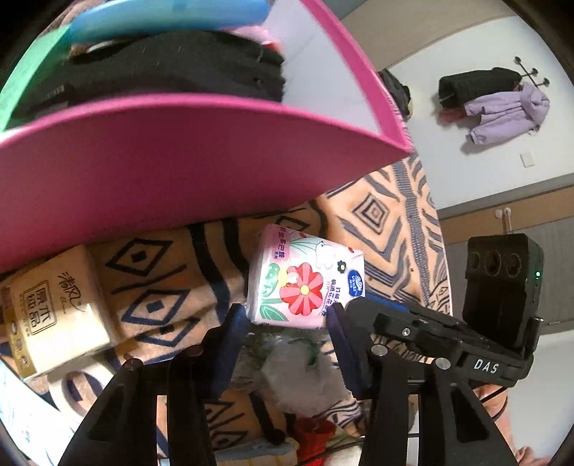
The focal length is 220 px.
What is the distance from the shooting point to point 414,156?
350 mm

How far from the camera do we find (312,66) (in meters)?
0.110

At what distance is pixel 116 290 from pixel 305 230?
135 millimetres

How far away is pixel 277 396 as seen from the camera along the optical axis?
108mm

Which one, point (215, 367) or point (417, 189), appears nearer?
point (215, 367)

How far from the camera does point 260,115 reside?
4.1 centimetres

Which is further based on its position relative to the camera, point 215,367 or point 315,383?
point 315,383

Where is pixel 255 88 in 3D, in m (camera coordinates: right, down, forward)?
(-0.021, -0.106, 0.113)

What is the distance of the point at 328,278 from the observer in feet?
0.421

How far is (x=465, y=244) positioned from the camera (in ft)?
3.455

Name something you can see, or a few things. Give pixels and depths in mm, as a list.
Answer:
- pink box (172, 158): 46 mm
- patterned blanket (380, 229): 235 mm
- floral tissue pack (305, 278): 121 mm

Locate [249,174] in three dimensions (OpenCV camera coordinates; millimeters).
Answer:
(-13, -27, 74)

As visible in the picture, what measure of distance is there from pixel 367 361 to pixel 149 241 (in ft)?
0.403

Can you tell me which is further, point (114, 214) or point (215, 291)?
point (215, 291)

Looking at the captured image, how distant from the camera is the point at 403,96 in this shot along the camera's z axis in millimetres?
973

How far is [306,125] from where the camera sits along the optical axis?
0.049 meters

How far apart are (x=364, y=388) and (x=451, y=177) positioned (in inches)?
58.44

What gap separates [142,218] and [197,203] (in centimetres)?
2.6
